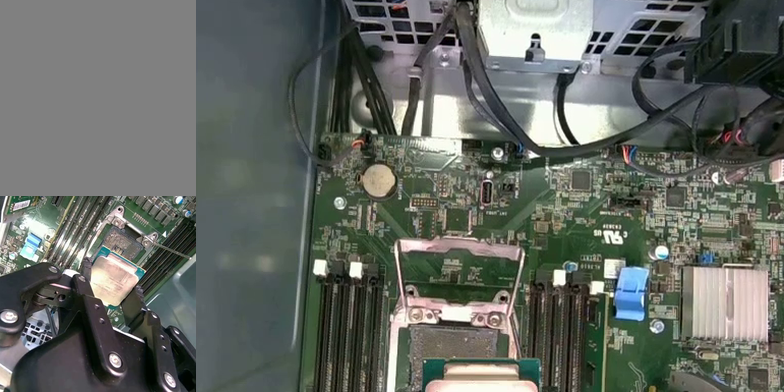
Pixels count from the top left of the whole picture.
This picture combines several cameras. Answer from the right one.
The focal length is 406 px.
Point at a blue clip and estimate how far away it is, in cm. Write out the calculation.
Pixel: (629, 294)
Opposite edges: (628, 320), (632, 266)
Apparent size = sqrt((632 - 628)^2 + (320 - 266)^2) = 54 px
Real size: about 3.1 cm
Depth = focal length * real size / apparent size = 406 * 3.1 / 54 = 23.3 cm
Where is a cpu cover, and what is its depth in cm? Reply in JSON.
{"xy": [459, 269], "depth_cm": 24.3}
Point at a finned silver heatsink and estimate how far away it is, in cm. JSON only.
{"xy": [725, 300], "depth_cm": 23.3}
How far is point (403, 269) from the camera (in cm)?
24.3
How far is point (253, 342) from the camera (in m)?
0.189
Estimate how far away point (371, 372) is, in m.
0.237
